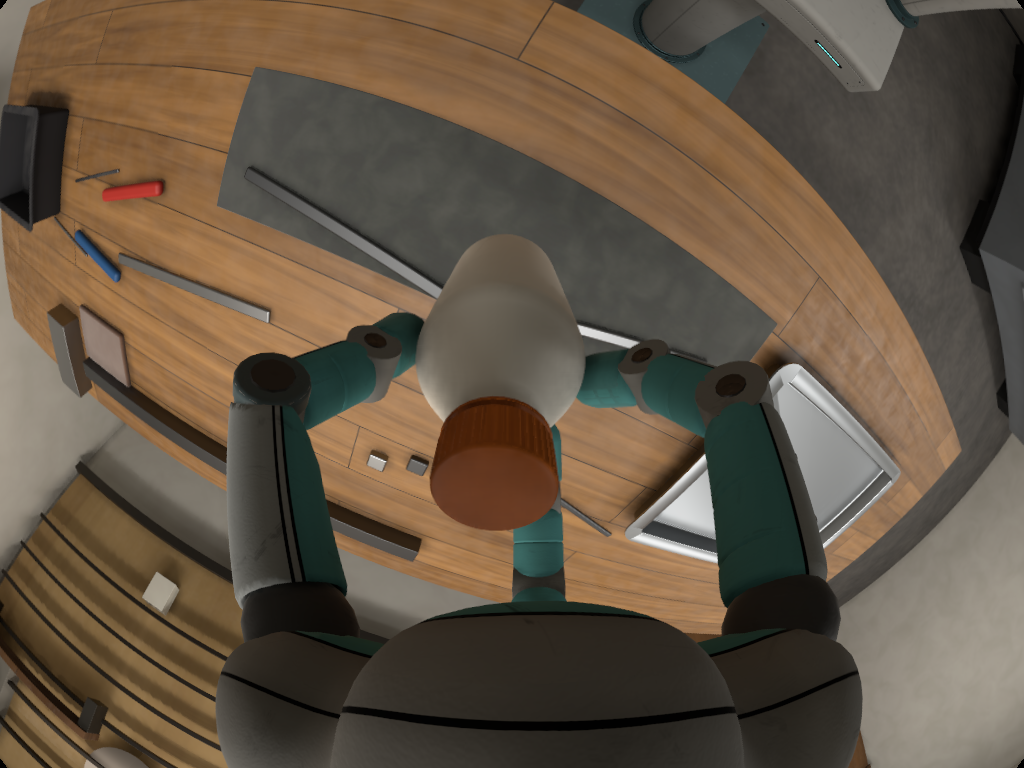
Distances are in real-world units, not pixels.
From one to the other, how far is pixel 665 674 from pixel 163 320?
0.873 metres

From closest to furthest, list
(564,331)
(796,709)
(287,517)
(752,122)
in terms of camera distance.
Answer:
(796,709) → (287,517) → (564,331) → (752,122)

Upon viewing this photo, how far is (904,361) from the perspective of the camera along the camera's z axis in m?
0.488

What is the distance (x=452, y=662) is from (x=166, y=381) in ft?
3.141

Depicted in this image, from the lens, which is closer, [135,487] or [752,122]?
[752,122]

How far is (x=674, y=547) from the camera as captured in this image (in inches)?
27.46

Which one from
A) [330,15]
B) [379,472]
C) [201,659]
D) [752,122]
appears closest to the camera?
[330,15]

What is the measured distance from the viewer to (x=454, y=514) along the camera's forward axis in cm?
9.5

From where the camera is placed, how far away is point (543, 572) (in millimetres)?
142

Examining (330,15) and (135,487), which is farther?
(135,487)

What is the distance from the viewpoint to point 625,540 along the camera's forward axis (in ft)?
2.502

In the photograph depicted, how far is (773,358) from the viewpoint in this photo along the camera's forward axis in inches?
20.22

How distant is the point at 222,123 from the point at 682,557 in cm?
124.7

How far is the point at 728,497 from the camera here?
68mm

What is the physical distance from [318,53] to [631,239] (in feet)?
1.579

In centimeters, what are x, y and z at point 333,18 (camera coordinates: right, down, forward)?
(-22.6, -46.4, 28.7)

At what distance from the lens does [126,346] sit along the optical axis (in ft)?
1.838

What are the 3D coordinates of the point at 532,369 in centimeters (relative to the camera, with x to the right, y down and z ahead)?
(0.6, -0.4, 11.3)

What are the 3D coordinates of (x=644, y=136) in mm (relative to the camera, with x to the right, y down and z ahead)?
(158, -294, 370)

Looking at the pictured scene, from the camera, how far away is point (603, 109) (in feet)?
1.172

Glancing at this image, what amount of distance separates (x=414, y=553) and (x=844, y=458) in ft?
3.238

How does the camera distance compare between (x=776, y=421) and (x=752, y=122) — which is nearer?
(x=776, y=421)

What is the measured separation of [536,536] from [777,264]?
0.521 metres
